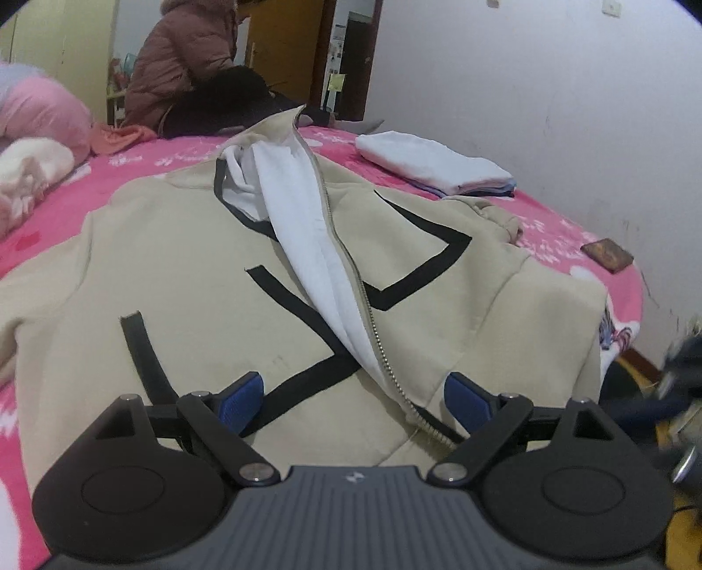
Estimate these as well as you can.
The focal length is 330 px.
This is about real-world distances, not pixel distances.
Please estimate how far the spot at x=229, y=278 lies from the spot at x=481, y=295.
19cm
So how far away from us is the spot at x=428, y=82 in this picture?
147cm
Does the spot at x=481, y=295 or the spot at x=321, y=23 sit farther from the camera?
the spot at x=321, y=23
